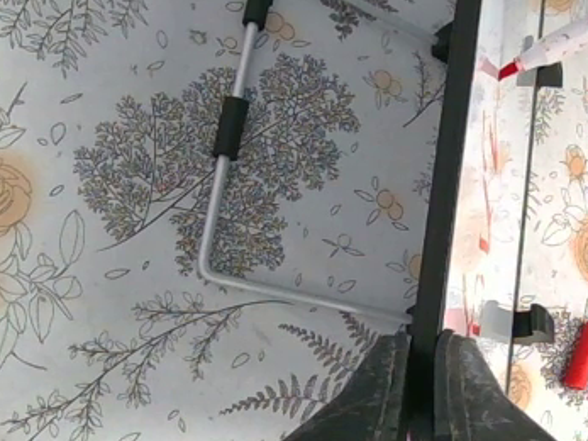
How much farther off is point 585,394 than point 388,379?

27.1 centimetres

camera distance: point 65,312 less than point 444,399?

no

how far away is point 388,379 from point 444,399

1.2 centimetres

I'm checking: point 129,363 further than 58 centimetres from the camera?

no

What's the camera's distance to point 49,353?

28.1 centimetres

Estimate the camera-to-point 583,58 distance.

43.2 centimetres

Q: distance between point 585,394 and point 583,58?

20.5 centimetres

